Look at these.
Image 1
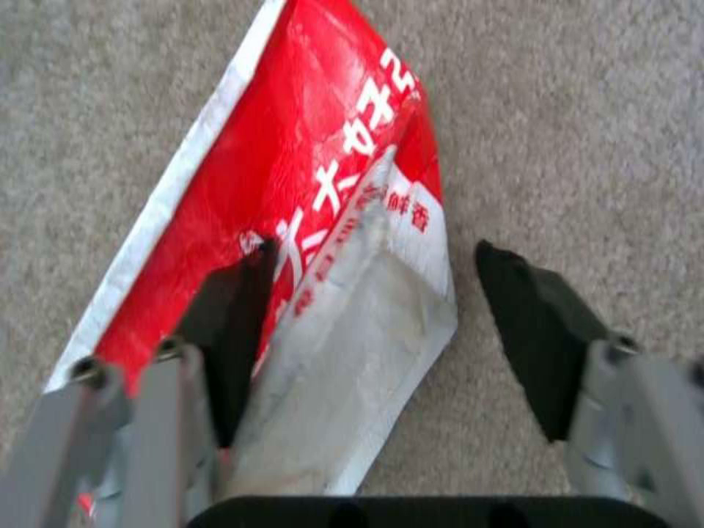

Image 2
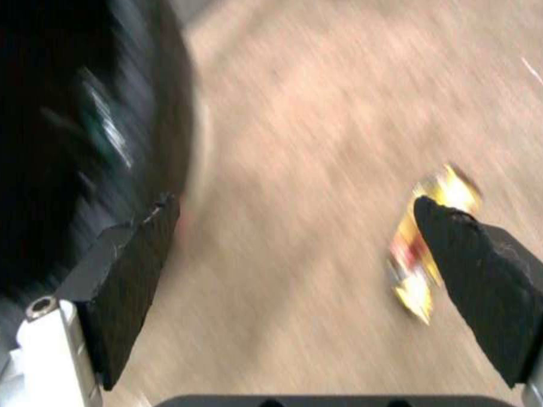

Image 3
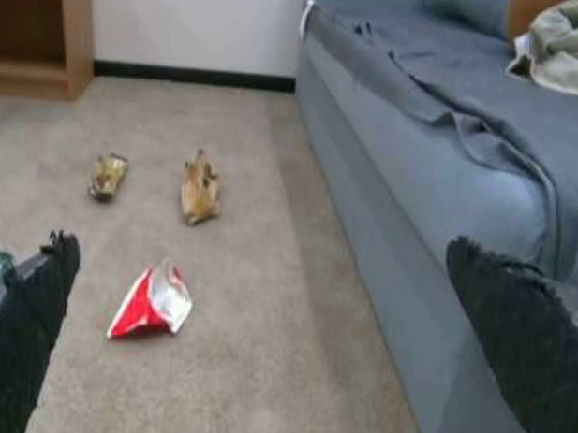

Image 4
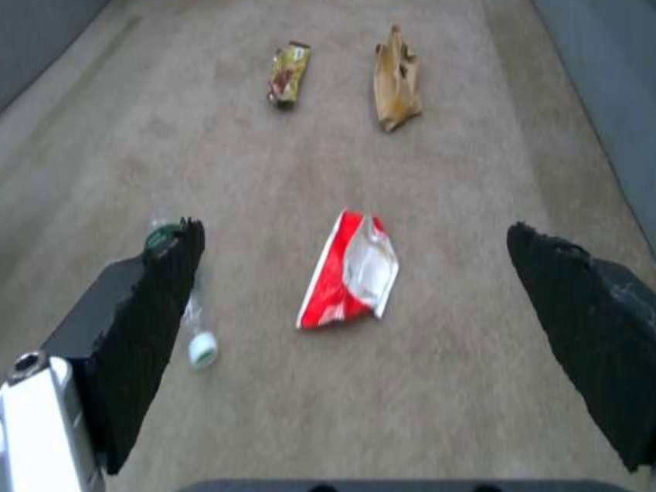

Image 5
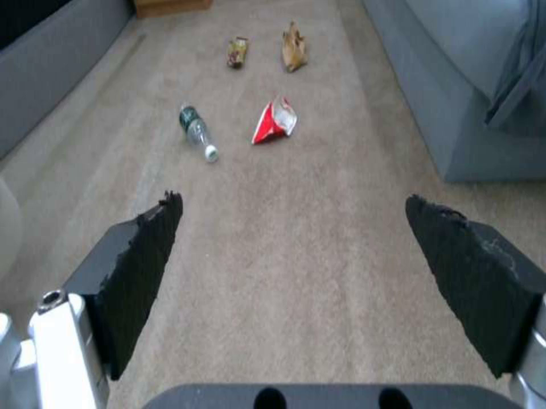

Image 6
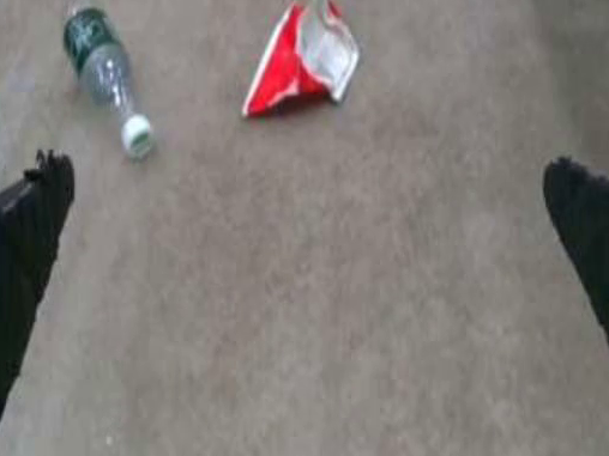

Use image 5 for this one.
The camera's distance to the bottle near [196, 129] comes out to 29.6 inches.
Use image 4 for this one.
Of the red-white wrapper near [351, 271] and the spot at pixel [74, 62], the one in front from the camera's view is the red-white wrapper near [351, 271].
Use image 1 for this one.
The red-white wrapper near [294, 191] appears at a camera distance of 5.0 inches.
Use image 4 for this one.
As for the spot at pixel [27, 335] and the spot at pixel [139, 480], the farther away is the spot at pixel [27, 335].
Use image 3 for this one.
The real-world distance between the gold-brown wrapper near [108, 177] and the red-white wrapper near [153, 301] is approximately 17.9 inches.
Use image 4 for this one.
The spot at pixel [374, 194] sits 23.2 inches from the camera.
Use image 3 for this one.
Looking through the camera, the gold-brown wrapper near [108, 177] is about 41.3 inches away.
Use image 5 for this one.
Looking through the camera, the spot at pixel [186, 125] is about 29.9 inches away.
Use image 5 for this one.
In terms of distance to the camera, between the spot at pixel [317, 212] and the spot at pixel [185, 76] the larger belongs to the spot at pixel [185, 76].
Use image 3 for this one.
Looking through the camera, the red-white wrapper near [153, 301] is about 27.1 inches away.
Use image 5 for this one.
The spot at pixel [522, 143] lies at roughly 20.6 inches from the camera.
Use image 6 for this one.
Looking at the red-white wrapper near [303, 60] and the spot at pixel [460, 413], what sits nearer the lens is the spot at pixel [460, 413].
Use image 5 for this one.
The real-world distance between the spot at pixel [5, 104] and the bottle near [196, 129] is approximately 25.2 inches.
